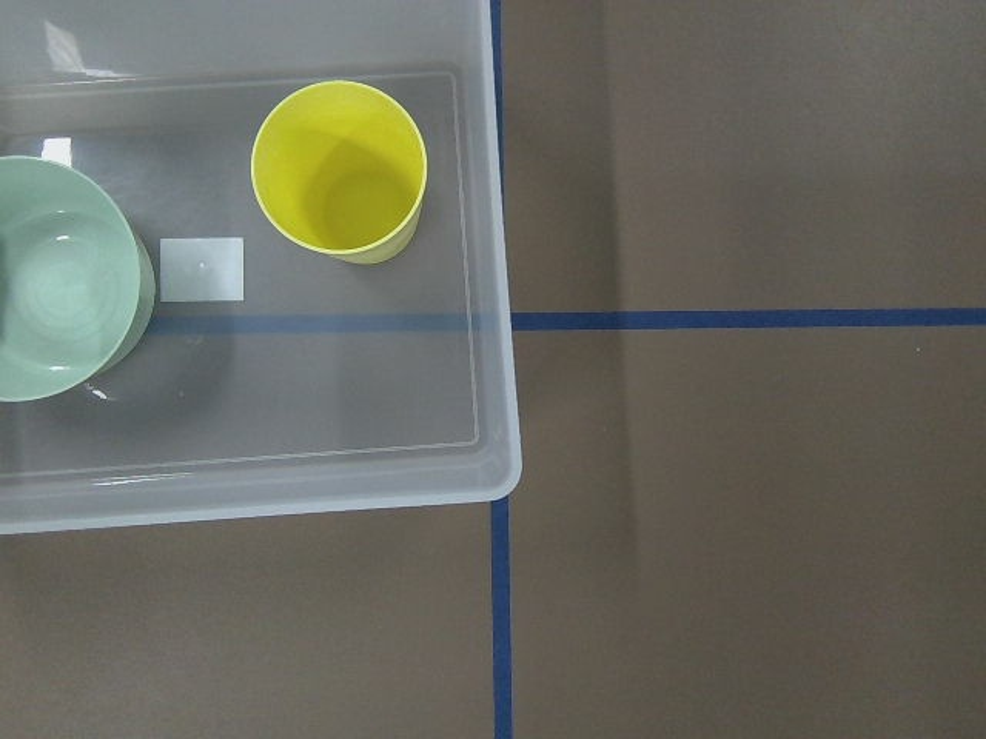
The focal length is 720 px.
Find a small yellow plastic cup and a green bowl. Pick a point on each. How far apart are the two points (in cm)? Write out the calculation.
Small yellow plastic cup: pixel (341, 157), depth ≈ 37.7 cm
Green bowl: pixel (77, 276), depth ≈ 39.1 cm
Gap in the image plane ≈ 15.9 cm
Depth gap = 39.1 − 37.7 = 1.4 cm
Total distance = √(gap in the image plane² + depth gap²) = √(15.9² + 1.4²) = 16.0 cm
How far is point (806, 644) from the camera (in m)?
0.401
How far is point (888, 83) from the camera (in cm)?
41.2
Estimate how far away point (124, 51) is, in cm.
37.9
